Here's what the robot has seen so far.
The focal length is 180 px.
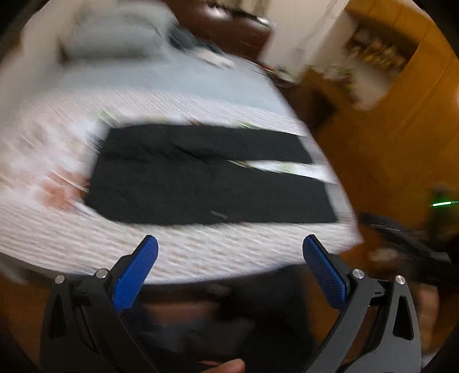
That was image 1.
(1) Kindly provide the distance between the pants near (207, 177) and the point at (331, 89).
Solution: Around 80.7 in
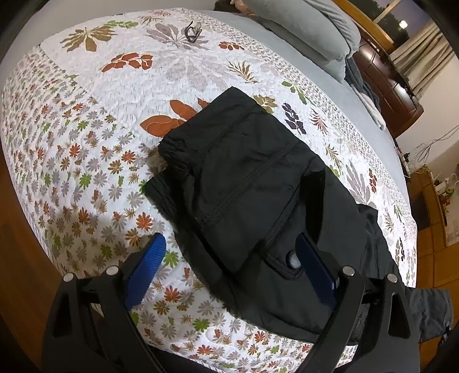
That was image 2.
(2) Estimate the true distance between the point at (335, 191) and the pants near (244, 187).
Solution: Around 5.2 in
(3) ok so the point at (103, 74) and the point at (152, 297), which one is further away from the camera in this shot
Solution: The point at (103, 74)
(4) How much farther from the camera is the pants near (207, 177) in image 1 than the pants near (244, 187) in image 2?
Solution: 15.7 in
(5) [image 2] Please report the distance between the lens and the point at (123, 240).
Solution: Around 4.6 in
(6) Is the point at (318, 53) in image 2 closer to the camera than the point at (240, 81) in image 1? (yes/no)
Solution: Yes
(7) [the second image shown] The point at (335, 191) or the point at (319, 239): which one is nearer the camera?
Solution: The point at (319, 239)
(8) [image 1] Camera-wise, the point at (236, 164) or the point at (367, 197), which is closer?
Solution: The point at (236, 164)
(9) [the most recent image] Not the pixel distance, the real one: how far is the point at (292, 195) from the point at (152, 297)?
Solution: Around 6.0 in
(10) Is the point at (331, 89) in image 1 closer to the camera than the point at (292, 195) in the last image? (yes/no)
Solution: No
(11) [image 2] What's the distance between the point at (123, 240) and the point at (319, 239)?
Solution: Around 6.9 in
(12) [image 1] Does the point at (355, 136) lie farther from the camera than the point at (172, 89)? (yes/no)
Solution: Yes
